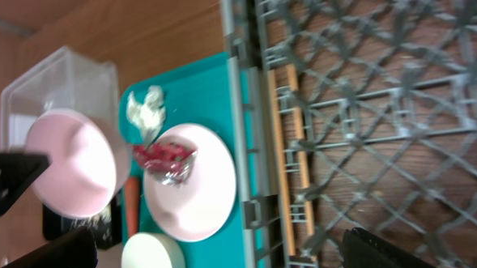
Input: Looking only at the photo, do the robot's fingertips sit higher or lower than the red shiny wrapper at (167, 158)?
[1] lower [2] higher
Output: [1]
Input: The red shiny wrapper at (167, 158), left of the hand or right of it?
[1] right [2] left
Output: [2]
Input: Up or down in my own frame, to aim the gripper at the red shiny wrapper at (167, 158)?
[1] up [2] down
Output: [2]
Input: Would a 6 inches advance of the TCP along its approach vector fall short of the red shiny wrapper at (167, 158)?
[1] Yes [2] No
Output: [1]
